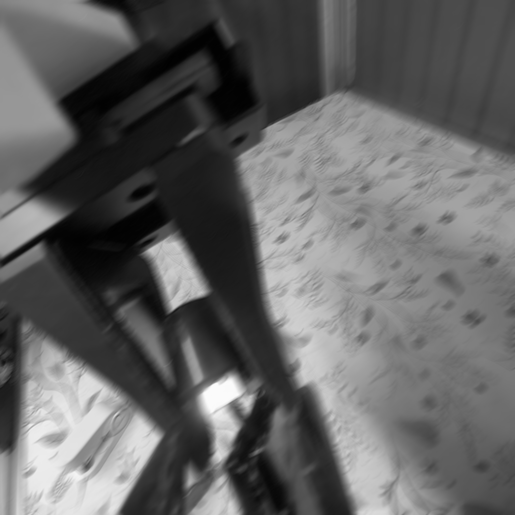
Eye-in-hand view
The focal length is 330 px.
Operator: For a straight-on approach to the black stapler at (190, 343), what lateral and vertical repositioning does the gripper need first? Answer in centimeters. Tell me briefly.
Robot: The move is 1.2 cm left and 2.0 cm up.
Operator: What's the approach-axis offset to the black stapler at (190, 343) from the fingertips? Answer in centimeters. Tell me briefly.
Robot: 1.6 cm forward.
